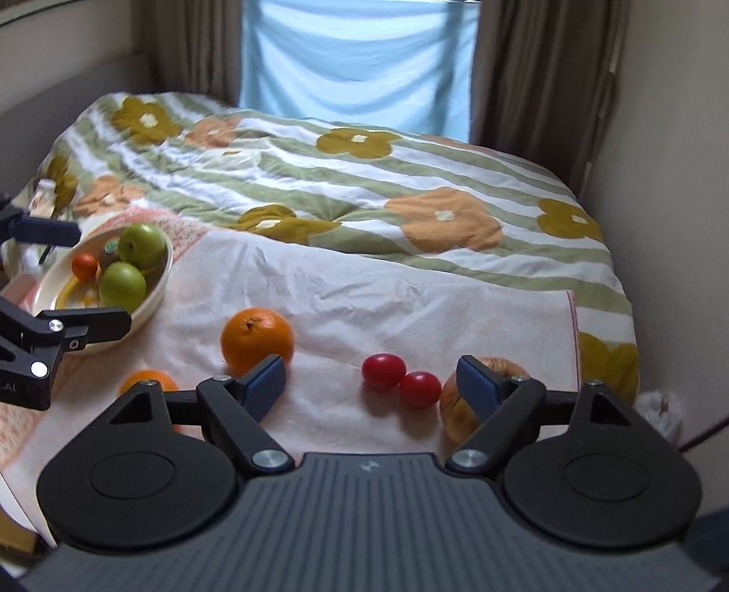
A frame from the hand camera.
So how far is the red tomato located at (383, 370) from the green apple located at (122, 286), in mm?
About 251 mm.
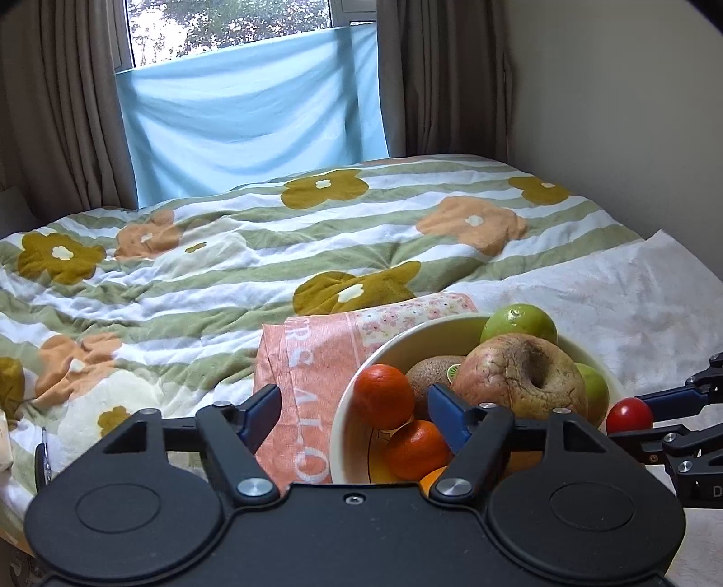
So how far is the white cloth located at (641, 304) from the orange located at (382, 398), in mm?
About 318 mm.
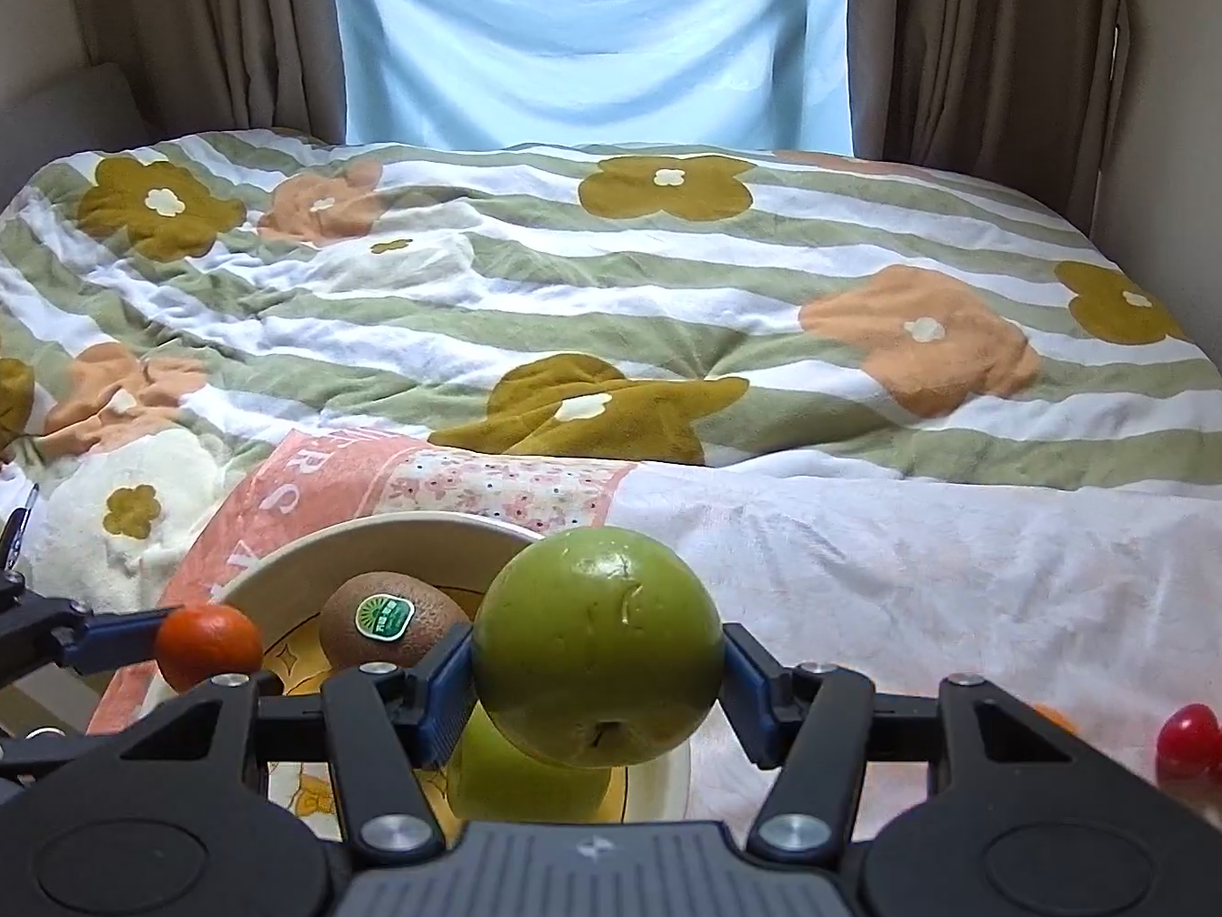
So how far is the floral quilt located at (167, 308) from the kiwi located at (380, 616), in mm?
About 871 mm.
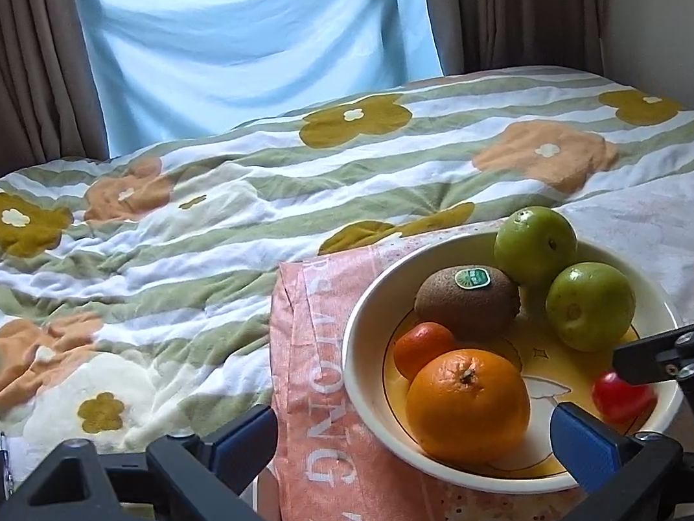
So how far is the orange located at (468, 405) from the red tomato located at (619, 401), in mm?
About 84 mm.
